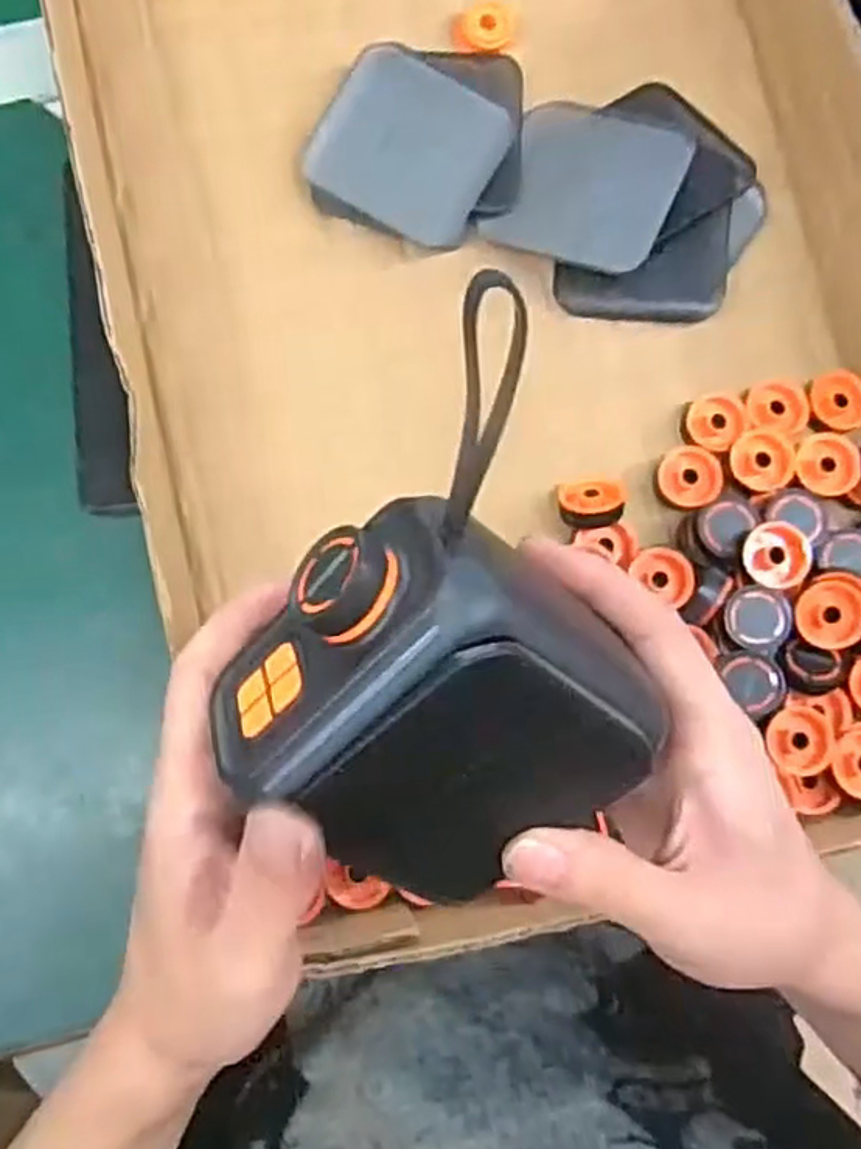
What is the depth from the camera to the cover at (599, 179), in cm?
40.6
